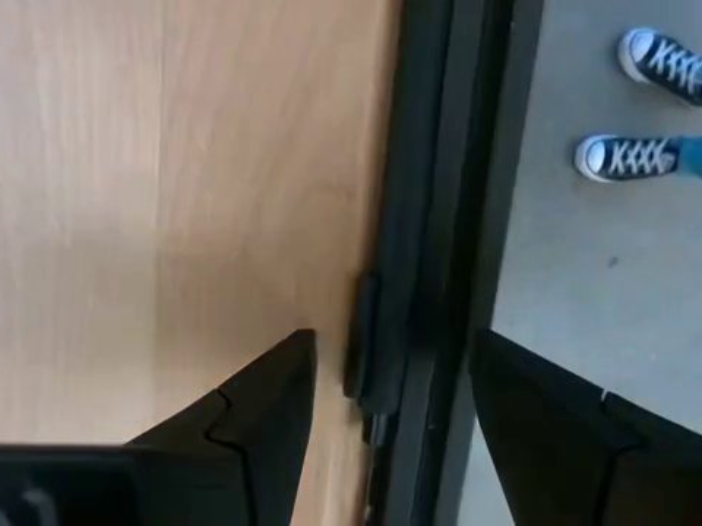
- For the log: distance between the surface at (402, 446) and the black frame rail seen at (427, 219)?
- approx. 5.4 cm
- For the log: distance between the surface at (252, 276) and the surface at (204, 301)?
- approx. 1.2 cm
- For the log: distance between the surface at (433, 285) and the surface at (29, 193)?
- approx. 8.9 cm
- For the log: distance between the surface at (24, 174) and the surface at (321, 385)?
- approx. 7.9 cm
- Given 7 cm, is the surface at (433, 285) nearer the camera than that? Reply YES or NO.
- NO
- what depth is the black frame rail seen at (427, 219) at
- approx. 10.4 cm
